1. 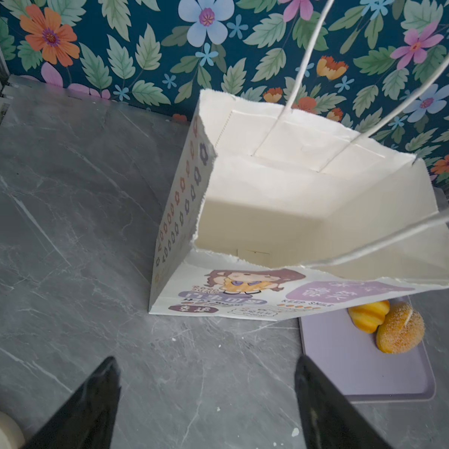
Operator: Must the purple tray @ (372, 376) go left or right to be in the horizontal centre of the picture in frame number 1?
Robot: left
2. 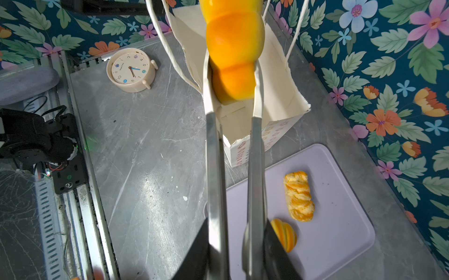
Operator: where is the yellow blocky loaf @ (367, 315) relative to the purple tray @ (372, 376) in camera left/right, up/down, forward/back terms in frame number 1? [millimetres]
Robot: left: 3 millimeters, up: 94 millimeters and forward: 9 millimeters
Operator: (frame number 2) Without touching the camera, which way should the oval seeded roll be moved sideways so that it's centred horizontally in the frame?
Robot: left
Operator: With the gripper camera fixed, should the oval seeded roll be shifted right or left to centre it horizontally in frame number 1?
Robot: left
